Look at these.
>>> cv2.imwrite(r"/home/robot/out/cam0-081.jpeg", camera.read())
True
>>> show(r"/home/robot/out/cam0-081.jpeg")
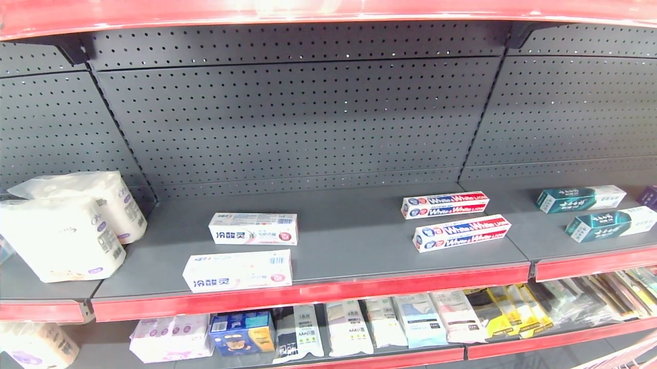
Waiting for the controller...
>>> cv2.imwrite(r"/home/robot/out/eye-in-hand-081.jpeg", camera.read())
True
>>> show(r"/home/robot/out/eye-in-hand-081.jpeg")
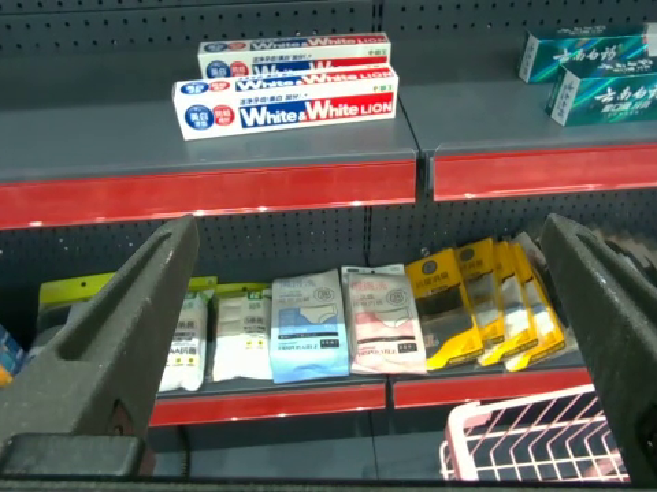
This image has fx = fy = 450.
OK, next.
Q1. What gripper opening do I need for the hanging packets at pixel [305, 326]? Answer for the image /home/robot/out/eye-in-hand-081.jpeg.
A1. 0.116 m.

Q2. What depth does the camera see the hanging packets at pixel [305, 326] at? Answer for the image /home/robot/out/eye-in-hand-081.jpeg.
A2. 0.722 m.

